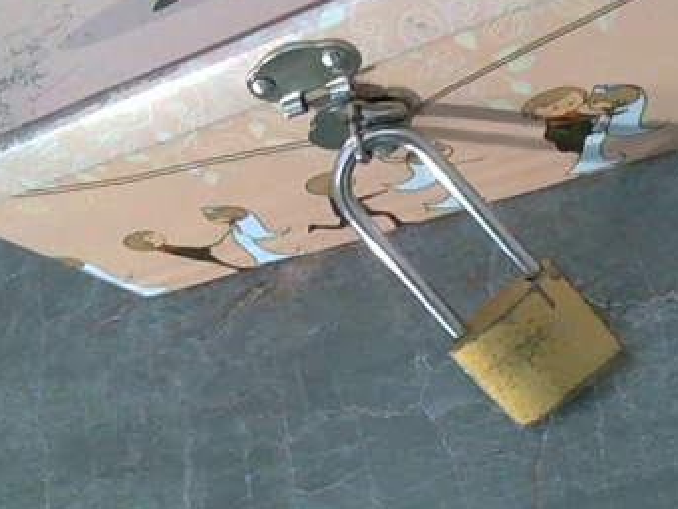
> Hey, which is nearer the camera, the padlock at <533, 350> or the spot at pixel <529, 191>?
The padlock at <533, 350>.
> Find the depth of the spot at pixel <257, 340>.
22.9cm.
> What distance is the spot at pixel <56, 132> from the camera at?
16.8cm.
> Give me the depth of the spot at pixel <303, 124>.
16.5cm.
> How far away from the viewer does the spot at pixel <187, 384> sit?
23.7cm.
